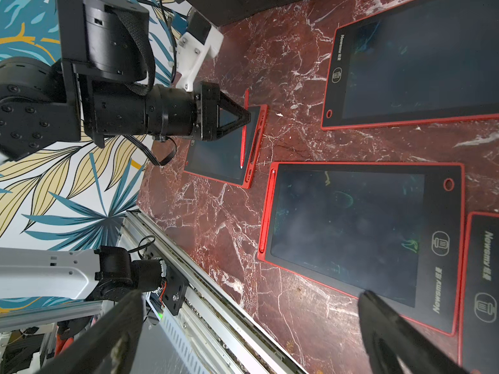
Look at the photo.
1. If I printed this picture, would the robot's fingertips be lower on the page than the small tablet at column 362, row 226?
Yes.
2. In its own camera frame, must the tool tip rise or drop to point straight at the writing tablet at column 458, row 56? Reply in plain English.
Up, in the image.
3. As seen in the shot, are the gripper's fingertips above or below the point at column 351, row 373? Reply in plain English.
The gripper's fingertips appear above the point at column 351, row 373 in the shot.
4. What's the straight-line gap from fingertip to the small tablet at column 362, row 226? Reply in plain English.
Around 7.8 in, I'd say.
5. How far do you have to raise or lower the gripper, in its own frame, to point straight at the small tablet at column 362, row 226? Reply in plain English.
It's 2.7 in down in the gripper's frame.
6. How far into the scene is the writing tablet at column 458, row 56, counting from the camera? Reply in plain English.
It's about 8.6 in away.
